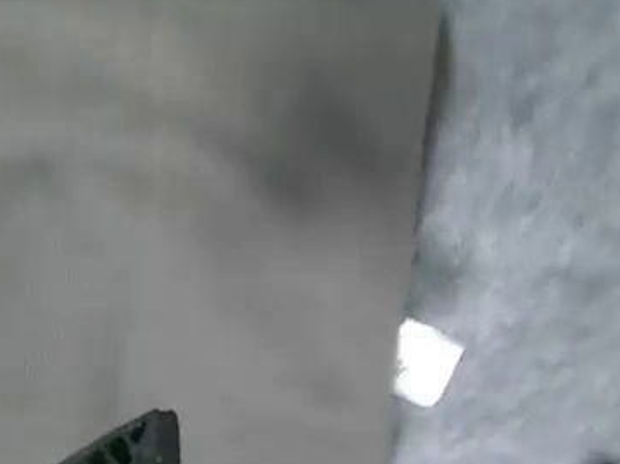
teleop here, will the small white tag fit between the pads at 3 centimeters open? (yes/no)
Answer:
Yes
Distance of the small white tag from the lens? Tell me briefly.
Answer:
Depth: 18.5 centimeters.
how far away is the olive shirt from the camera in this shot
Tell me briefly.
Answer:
18.8 centimeters or so.
